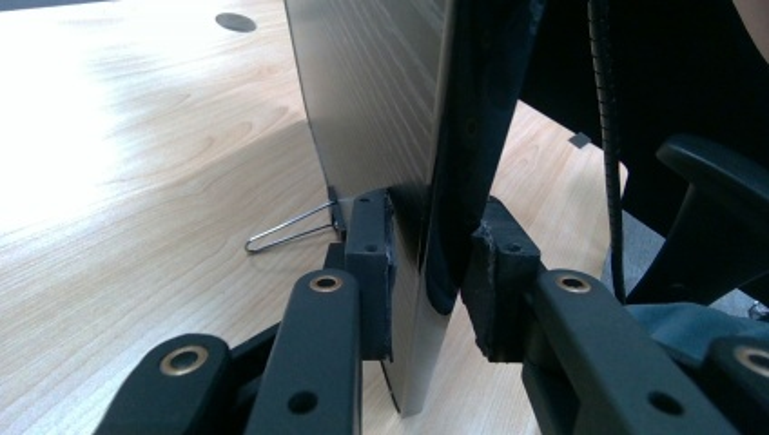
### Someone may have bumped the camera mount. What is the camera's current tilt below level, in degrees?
44 deg

